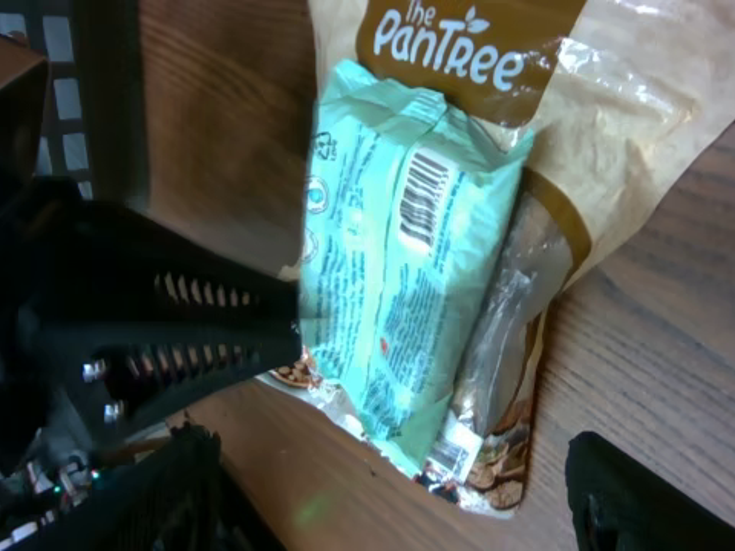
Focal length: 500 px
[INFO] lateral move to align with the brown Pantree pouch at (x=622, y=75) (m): right by 0.057
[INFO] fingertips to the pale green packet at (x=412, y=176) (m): right by 0.001 / up by 0.038 / forward by 0.065
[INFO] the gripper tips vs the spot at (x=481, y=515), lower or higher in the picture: higher
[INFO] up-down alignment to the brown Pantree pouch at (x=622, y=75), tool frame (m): up by 0.065
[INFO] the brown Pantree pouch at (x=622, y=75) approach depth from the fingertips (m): 0.069
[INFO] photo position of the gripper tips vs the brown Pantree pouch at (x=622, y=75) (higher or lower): lower
